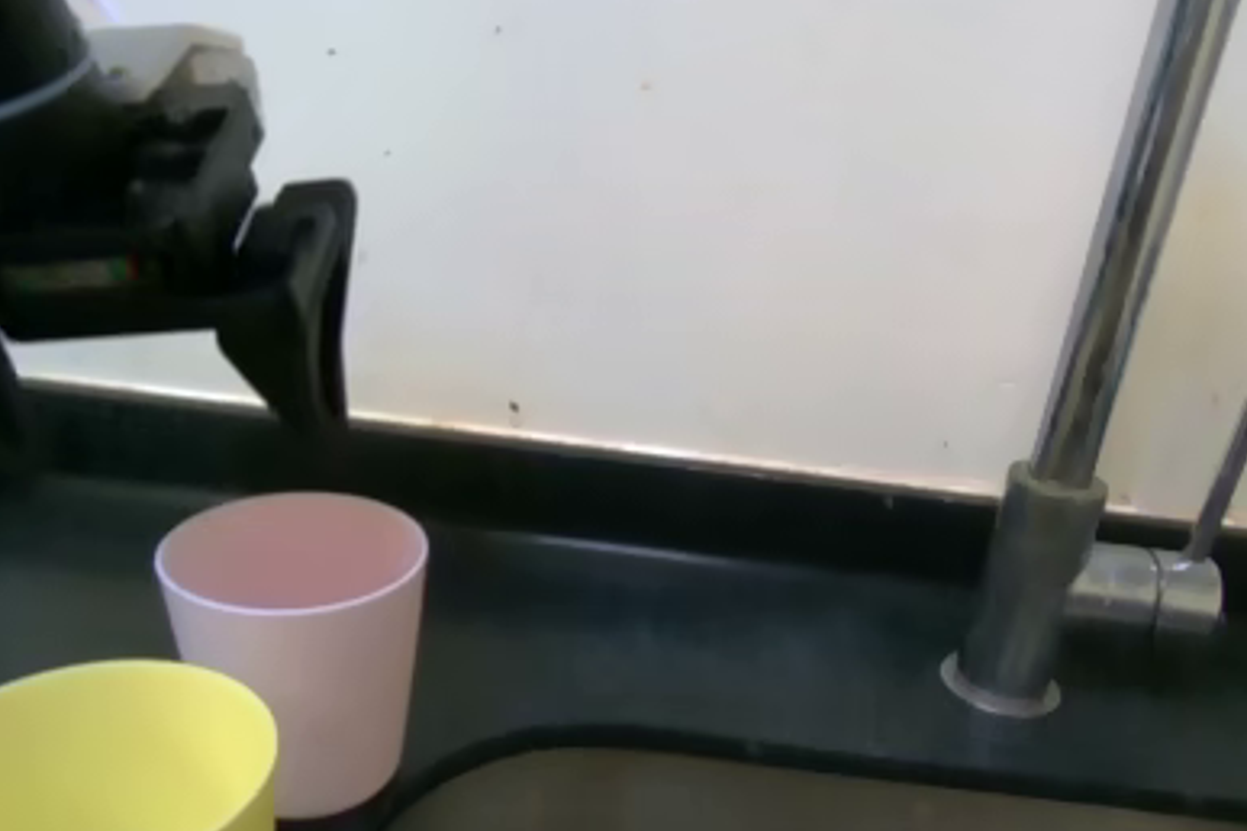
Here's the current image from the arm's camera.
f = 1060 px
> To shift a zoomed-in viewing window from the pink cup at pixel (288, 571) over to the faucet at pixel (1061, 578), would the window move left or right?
right
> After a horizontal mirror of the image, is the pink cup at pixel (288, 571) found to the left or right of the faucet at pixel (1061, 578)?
right
